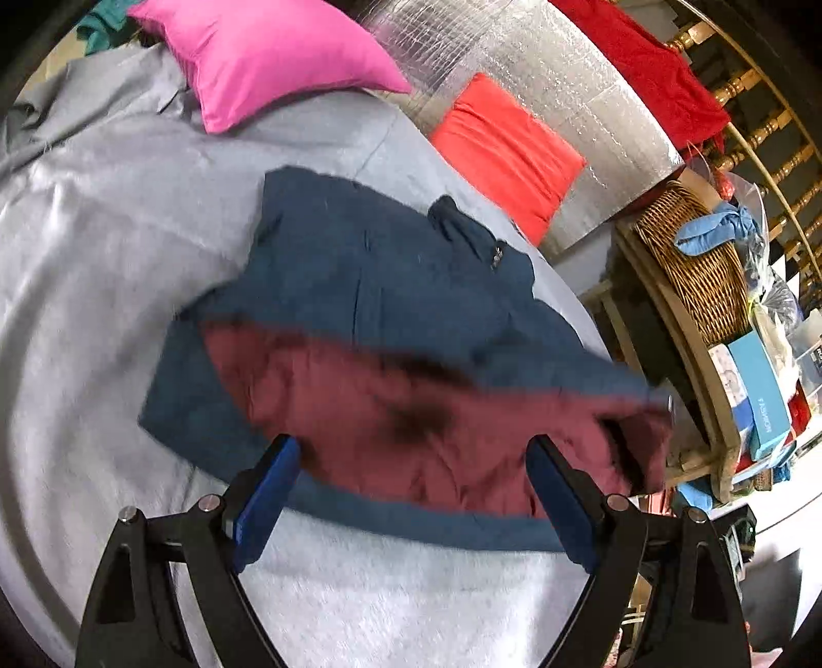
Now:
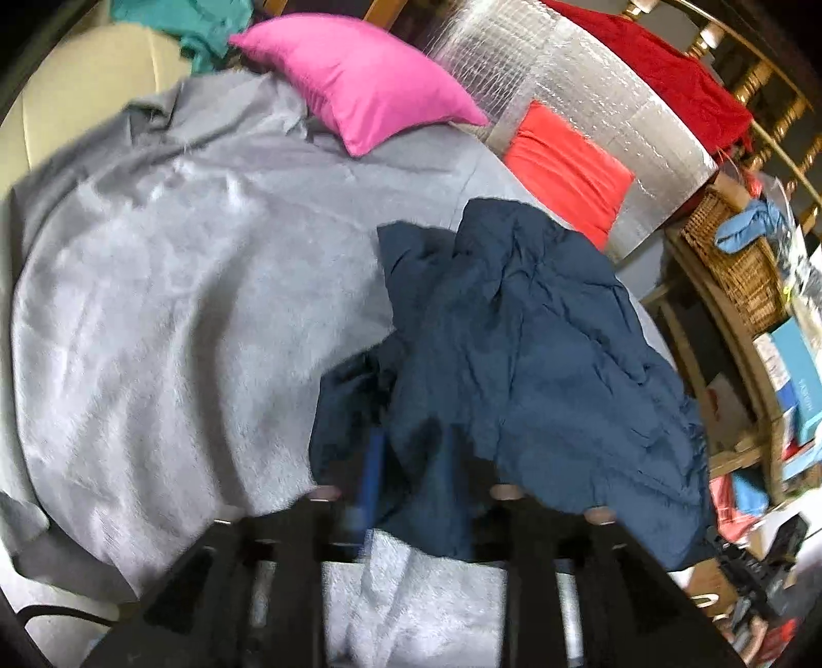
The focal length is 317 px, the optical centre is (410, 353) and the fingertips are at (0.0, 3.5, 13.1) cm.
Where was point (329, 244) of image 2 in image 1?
[135, 269]
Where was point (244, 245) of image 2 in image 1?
[34, 289]
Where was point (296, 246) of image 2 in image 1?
[94, 277]
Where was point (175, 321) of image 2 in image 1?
out of view
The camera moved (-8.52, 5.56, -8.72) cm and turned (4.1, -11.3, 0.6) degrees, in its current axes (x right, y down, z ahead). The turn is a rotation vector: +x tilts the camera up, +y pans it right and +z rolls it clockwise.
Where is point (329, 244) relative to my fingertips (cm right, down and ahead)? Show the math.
Same point in image 1: (135, 269)
Lens distortion: too large to triangulate
Depth ≈ 27.6 cm
Right of the camera ≈ -7.6 cm
Down from the camera ≈ -10.2 cm
From the fingertips = (right, down, depth) - fingertips = (-7.6, -10.2, 27.6) - (0.0, 3.5, 13.1) = (-7.6, -13.7, 14.5) cm
Would the fingertips close on that exact spot? no
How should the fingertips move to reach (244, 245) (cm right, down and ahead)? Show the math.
Same point in image 1: (34, 289)
Lens distortion: too large to triangulate
Depth ≈ 22.6 cm
Right of the camera ≈ -13.8 cm
Down from the camera ≈ -8.9 cm
From the fingertips = (right, down, depth) - fingertips = (-13.8, -8.9, 22.6) - (0.0, 3.5, 13.1) = (-13.8, -12.4, 9.5) cm
Would the fingertips close on that exact spot? no
